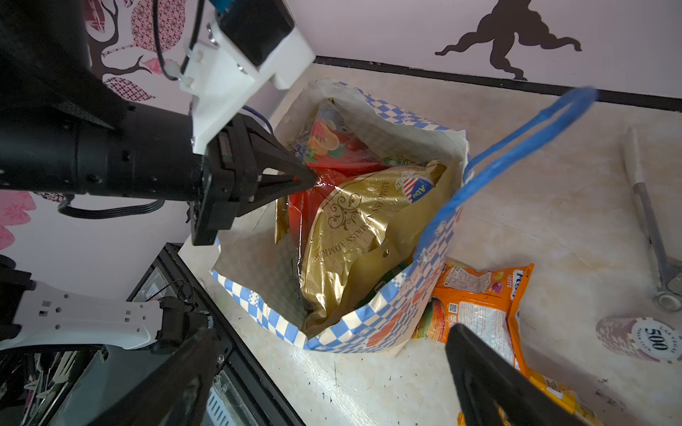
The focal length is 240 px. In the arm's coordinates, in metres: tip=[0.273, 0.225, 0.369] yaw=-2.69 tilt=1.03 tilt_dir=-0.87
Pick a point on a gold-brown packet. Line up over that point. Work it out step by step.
Gold-brown packet: pixel (356, 212)
Spot straight below the gripper: (417, 347)
Offset right in the image ≈ -0.014 m
Offset up in the image ≈ 0.101 m
Image right, in the arm's axes = (cos(yaw), sin(yaw)) = (cos(-2.69), sin(-2.69)) = (-0.900, -0.436)
Image up, in the arm's axes = (-sin(yaw), cos(yaw)) = (0.436, -0.900)
Move = offset right · image right + offset up · image up = -0.014 · (-0.900, -0.436) + 0.101 · (0.436, -0.900) = (0.057, -0.085) m
Target = tip + move = (0.273, 0.225) + (0.057, -0.085) = (0.330, 0.140) m
Length of the move = √(0.057² + (-0.085)²) = 0.102 m
Lined up already (within 0.02 m)? 0.102 ≥ 0.02, so no
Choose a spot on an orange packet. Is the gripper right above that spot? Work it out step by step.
Orange packet: pixel (474, 298)
Spot straight below the gripper: (417, 347)
Offset right in the image ≈ 0.091 m
Offset up in the image ≈ 0.056 m
Image right, in the arm's axes = (cos(yaw), sin(yaw)) = (cos(-2.69), sin(-2.69)) = (-0.900, -0.436)
Image up, in the arm's axes = (-sin(yaw), cos(yaw)) = (0.436, -0.900)
Move = offset right · image right + offset up · image up = 0.091 · (-0.900, -0.436) + 0.056 · (0.436, -0.900) = (-0.057, -0.090) m
Target = tip + move = (0.273, 0.225) + (-0.057, -0.090) = (0.216, 0.135) m
Length of the move = √((-0.057)² + (-0.090)²) = 0.107 m
Lined up (within 0.02 m)? 0.107 ≥ 0.02, so no
